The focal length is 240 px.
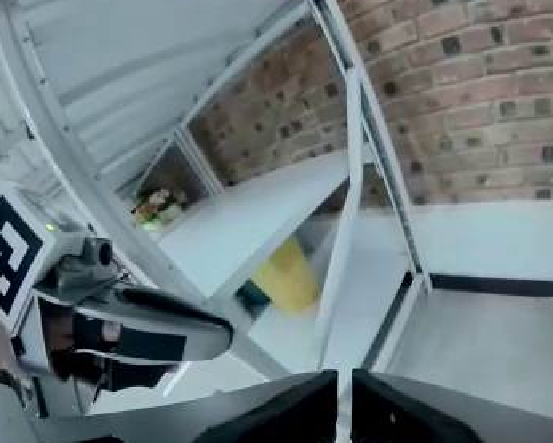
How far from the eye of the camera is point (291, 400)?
0.071m

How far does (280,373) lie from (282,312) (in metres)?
0.556

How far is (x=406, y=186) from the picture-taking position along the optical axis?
27.49 inches

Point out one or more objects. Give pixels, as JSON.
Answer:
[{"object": "brick wall", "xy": [534, 23]}]

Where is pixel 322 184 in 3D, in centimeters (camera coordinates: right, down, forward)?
(9.6, -8.1, 51.6)

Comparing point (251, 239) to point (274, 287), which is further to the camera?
point (274, 287)

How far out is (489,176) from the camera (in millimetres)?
492

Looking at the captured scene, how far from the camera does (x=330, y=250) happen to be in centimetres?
100.0

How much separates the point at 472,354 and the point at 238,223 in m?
0.770

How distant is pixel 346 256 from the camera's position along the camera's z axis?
0.433 metres

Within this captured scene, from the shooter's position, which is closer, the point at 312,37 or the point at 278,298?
the point at 312,37

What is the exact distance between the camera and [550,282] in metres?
0.420

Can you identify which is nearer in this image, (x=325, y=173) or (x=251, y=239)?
(x=251, y=239)

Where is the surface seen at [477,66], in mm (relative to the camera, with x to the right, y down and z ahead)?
(422, -377, 385)

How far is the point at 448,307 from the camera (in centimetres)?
67.2

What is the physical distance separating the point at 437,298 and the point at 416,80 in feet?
2.407

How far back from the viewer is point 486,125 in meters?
0.438

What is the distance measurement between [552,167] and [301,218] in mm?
638
